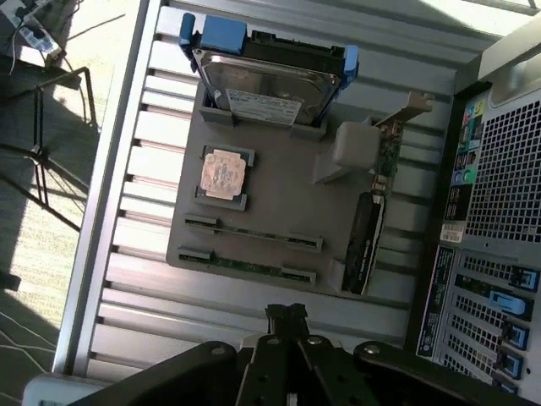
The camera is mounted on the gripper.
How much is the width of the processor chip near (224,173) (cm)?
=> roughly 4.3 cm
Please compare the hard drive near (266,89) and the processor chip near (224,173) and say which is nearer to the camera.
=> The hard drive, it seems.
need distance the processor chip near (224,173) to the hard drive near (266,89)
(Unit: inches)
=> The distance is about 4.7 in.
